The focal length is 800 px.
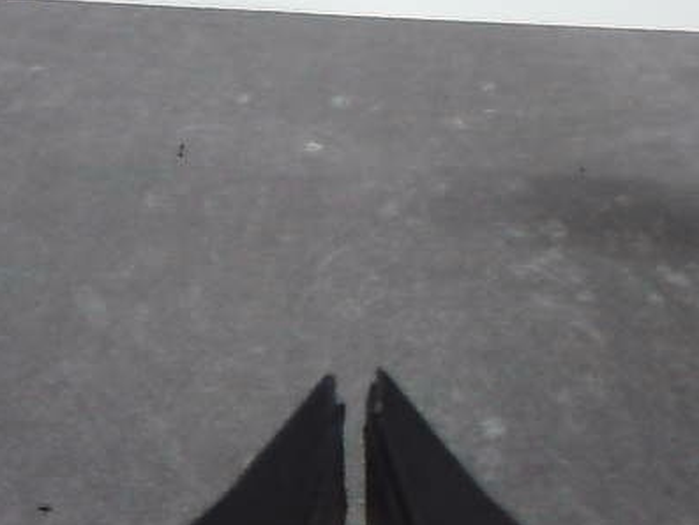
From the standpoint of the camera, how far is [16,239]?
378 millimetres

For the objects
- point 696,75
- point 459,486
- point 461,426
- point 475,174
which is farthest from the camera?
point 696,75

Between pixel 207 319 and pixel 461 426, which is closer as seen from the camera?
pixel 461 426

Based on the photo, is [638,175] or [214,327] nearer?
[214,327]

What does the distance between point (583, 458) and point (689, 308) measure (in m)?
0.12

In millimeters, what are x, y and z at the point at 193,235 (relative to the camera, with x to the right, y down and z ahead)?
(-76, -13, 390)

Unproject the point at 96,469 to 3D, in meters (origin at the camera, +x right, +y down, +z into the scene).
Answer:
(-0.083, 0.068, 0.270)

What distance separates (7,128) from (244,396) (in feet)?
0.89

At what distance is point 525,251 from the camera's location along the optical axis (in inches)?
15.56

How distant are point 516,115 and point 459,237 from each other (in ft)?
0.55

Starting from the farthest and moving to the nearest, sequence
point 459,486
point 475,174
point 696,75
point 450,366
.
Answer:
point 696,75, point 475,174, point 450,366, point 459,486

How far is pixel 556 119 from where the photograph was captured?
1.761 feet

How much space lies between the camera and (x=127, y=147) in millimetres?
462

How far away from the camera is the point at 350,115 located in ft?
1.70

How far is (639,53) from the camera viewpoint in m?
0.66

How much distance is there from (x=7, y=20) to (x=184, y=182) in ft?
1.02

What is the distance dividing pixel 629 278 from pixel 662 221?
65 mm

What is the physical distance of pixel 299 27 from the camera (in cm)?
66.8

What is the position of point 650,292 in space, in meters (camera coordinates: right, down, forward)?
(0.139, 0.014, 0.373)

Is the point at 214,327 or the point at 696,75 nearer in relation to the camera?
the point at 214,327

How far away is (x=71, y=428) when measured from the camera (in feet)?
0.93

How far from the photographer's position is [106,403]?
29.5cm

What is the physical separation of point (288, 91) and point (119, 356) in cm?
28.3
